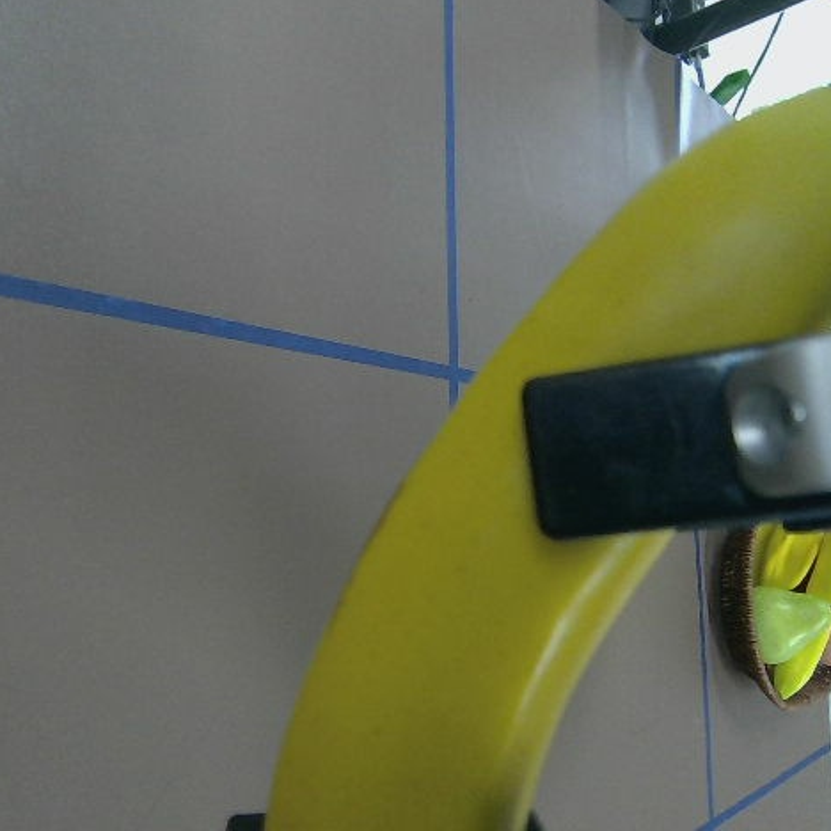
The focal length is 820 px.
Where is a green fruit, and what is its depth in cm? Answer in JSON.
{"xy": [791, 618], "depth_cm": 82.9}
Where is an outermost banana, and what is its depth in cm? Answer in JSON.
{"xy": [471, 622], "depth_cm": 10.4}
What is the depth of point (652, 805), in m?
0.723
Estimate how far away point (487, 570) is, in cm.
10.5
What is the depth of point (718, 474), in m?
0.098
